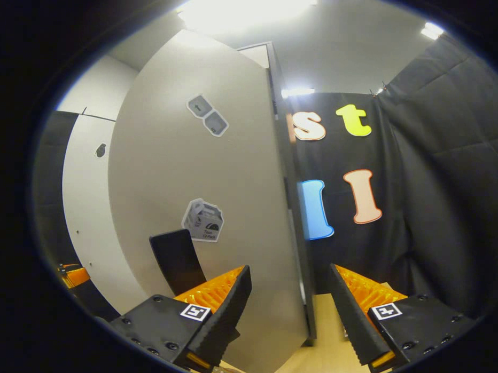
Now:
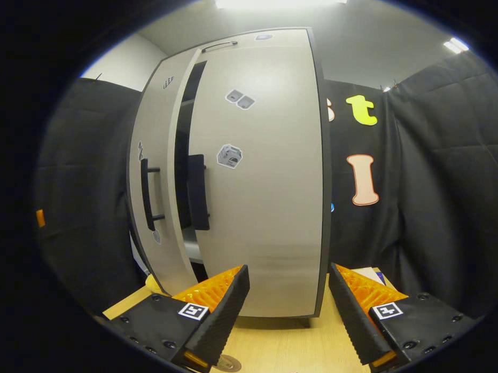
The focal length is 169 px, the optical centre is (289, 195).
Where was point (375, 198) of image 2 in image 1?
[378, 213]
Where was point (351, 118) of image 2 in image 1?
[343, 131]
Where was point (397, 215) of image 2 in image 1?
[404, 228]
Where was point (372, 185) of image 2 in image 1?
[373, 200]
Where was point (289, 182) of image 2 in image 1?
[259, 234]
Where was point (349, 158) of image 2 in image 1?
[346, 176]
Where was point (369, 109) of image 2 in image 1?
[361, 118]
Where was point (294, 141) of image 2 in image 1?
[257, 190]
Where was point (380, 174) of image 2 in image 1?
[381, 187]
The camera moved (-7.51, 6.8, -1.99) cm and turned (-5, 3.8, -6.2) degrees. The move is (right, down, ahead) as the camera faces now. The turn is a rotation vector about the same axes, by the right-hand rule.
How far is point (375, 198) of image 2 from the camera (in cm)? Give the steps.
Same point in image 1: (378, 213)
Lens distortion: too large to triangulate
Depth by eye ≈ 87.4 cm
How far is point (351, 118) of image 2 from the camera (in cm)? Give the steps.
Same point in image 1: (343, 131)
Lens distortion: too large to triangulate
Depth by eye ≈ 89.3 cm
